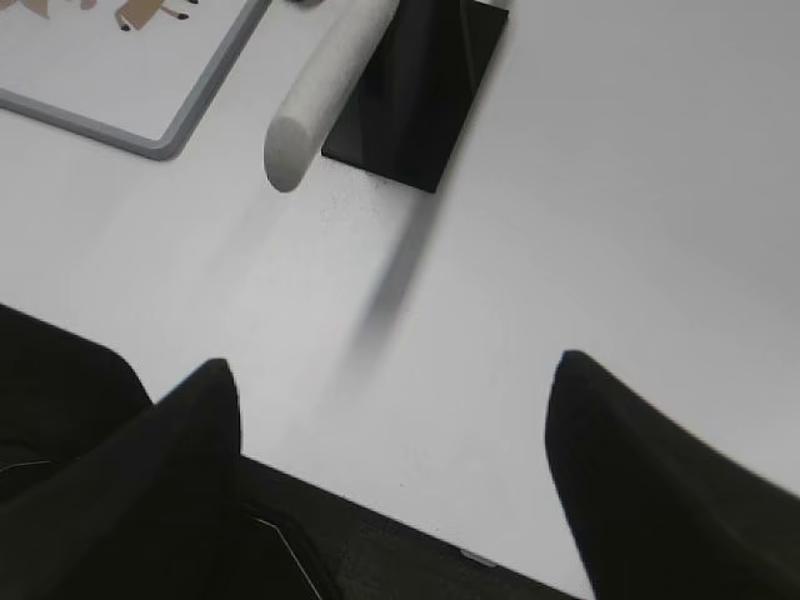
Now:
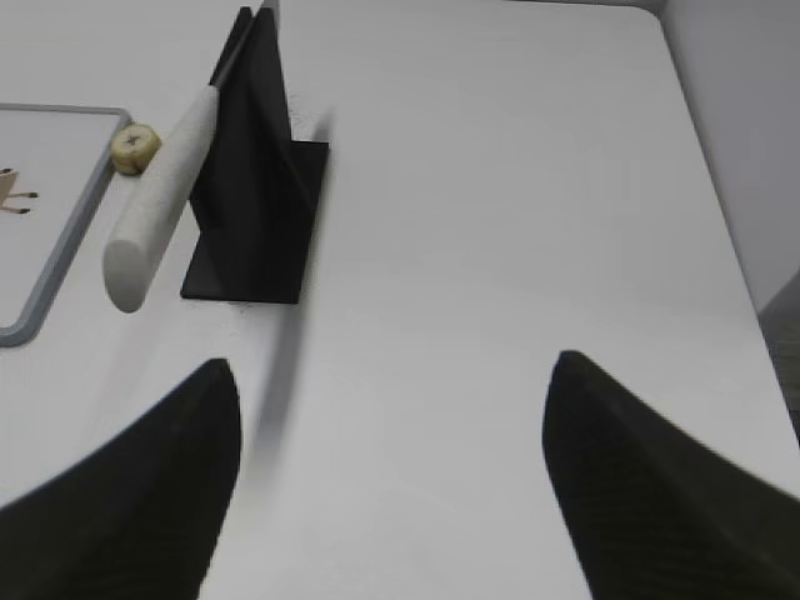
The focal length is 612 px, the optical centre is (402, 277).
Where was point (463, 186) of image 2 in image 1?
[650, 101]
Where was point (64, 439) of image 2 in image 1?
[190, 268]
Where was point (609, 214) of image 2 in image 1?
out of view
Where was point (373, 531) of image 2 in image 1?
[455, 445]
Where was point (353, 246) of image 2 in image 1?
[507, 143]
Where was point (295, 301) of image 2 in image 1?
[433, 191]
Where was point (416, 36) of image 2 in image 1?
out of view
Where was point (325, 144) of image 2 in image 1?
[505, 12]
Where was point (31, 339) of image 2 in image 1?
[173, 157]
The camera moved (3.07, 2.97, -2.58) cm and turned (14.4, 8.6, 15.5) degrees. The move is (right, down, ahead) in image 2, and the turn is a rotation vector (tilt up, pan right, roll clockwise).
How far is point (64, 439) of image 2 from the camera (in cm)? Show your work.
Match in image 1: (190, 268)
Lens distortion: small
Without the rotation = (190, 268) rotated by (-14.4, -8.6, -15.5) degrees = (98, 506)
Parallax in y = 506 - 439 = 67 px
Pixels from centre = 506 - 277 = 229 px
Depth = (focal length * move down - pixels from centre * move ahead) / parallax = (612 * 2.97 - 229 * (-2.58)) / 67 = (1817.64 - (-590.82)) / 67 = 2408.46 / 67 = 35.9 cm
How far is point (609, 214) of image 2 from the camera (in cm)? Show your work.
Match in image 1: out of view, so can't triangulate
Depth by eye ≈ 46.1 cm
